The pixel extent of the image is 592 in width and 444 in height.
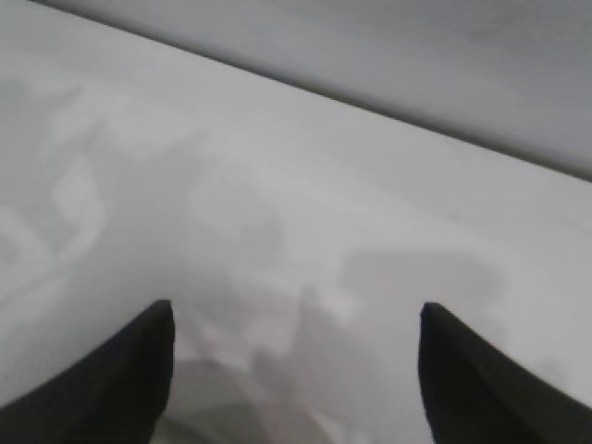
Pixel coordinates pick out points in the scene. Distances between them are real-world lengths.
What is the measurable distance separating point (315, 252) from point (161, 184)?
0.115 meters

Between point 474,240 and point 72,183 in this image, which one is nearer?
point 474,240

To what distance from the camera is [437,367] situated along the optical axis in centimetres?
10.9

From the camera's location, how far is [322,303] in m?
0.260

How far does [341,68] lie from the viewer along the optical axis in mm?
337

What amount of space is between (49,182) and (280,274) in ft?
0.613

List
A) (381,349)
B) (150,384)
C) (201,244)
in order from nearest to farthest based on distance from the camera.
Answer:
(150,384) → (381,349) → (201,244)

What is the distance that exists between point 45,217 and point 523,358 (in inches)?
12.18

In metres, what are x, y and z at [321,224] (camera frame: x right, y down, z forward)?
(0.013, 0.007, 0.278)

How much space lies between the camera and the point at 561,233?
265 mm

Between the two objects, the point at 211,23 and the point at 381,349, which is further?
the point at 211,23

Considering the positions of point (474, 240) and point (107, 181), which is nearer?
point (474, 240)

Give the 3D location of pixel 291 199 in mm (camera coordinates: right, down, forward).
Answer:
(-4, -8, 288)

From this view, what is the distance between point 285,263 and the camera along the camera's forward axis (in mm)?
272

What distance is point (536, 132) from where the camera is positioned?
30.4 cm

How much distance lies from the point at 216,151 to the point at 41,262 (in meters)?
0.145

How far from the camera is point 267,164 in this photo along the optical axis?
0.986ft

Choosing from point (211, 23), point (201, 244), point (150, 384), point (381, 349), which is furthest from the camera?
point (211, 23)

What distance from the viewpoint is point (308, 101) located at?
33.0cm

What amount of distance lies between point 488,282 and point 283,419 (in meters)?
0.131

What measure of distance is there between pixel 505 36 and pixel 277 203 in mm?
155

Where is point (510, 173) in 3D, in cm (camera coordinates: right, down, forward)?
(12.9, -2.4, 29.2)

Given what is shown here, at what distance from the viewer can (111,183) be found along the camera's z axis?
1.055 feet
